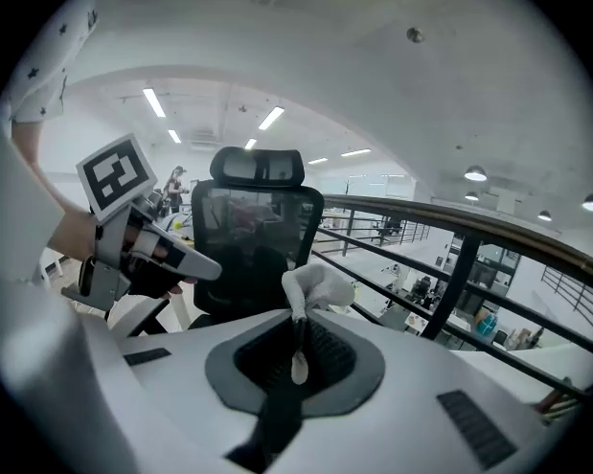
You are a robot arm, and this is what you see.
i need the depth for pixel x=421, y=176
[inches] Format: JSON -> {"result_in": 125.5}
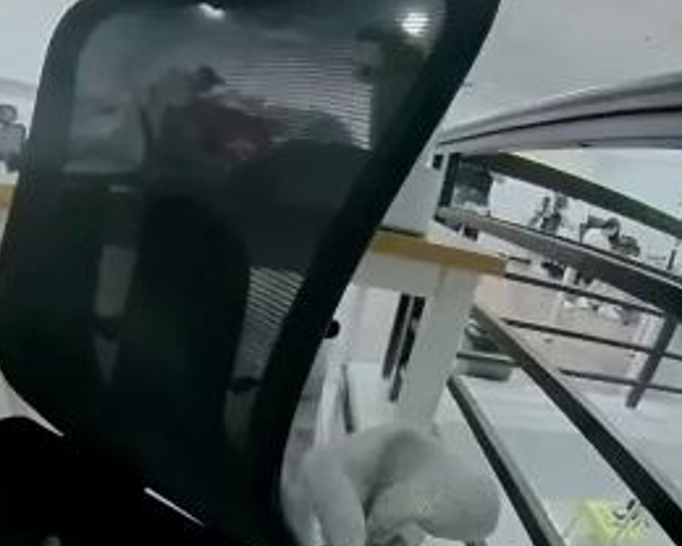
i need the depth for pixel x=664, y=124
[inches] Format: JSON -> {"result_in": 14.1}
